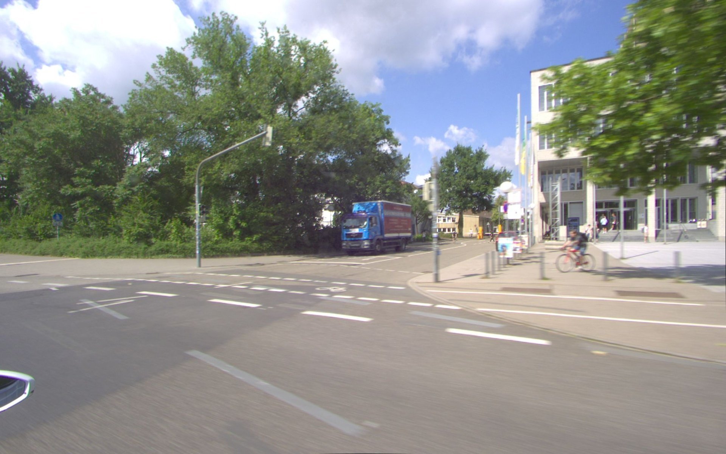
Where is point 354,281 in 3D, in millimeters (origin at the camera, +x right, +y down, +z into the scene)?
(-305, 1523, 12422)

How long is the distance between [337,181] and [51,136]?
21048mm

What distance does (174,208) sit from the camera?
29.2 metres

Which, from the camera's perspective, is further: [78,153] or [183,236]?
[78,153]

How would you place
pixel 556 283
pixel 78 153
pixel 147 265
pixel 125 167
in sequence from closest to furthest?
1. pixel 556 283
2. pixel 147 265
3. pixel 125 167
4. pixel 78 153

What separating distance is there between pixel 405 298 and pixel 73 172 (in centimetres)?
3330

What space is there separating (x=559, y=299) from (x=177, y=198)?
1360 inches

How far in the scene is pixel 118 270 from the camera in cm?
1703

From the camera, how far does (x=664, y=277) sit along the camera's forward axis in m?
12.1

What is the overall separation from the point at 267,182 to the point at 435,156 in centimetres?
1842

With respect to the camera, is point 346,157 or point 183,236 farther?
point 346,157

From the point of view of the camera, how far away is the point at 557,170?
46900 mm

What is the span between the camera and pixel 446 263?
65.7 feet

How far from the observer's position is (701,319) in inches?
266

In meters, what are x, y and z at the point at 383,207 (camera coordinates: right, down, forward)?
(1.49, -1.87, 27.60)

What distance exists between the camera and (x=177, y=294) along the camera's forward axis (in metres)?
9.59

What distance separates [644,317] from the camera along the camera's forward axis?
694cm

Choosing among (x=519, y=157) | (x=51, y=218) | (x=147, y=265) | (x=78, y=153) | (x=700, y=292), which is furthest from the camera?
(x=51, y=218)

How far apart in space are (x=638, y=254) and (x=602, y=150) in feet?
64.1

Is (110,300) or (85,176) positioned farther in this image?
(85,176)

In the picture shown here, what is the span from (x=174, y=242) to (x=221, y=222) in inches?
124

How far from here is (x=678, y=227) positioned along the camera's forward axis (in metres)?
41.1

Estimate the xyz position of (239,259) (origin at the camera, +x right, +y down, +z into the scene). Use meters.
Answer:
(-7.65, 1.53, 22.94)
